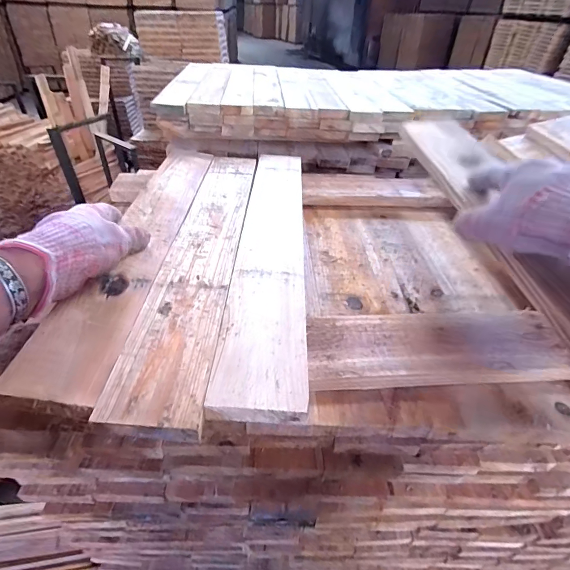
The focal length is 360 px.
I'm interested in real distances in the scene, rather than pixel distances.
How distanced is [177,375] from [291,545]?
0.351m

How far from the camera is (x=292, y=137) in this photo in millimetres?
721

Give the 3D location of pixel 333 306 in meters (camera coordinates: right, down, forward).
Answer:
(0.050, 0.024, 0.377)

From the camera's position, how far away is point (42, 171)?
2.298m

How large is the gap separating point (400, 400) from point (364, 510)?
17.8cm

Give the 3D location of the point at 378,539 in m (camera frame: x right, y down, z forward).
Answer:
(0.120, 0.330, 0.456)

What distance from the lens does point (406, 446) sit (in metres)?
0.302

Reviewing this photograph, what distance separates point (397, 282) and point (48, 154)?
2566 millimetres

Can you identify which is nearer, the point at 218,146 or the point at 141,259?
the point at 141,259

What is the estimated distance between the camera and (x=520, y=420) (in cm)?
28.5

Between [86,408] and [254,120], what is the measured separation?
2.002 feet

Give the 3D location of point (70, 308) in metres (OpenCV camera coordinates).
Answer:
(-0.182, 0.020, 0.293)

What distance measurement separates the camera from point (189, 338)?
0.281m

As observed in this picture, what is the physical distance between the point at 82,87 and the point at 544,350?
109.37 inches

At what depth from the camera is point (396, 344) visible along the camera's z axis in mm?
317

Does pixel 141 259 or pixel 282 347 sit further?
pixel 141 259

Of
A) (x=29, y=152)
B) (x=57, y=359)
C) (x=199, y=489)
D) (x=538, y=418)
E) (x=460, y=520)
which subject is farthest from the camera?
(x=29, y=152)

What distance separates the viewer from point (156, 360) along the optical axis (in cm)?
26.2

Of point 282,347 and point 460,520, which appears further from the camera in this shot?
point 460,520

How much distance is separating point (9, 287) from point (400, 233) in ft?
1.476

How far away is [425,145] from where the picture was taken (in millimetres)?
490

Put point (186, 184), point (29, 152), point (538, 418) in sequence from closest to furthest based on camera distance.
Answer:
1. point (538, 418)
2. point (186, 184)
3. point (29, 152)

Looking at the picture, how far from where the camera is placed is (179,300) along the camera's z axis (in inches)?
12.47
